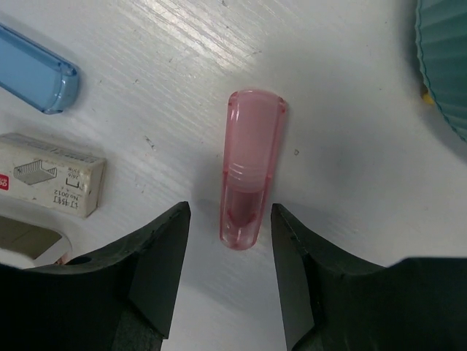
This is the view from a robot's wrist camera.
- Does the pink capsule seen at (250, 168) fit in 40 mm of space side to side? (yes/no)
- yes
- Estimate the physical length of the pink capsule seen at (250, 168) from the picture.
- 87 mm
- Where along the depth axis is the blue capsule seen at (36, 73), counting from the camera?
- 132 mm
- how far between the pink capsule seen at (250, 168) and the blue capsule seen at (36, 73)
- 111 mm
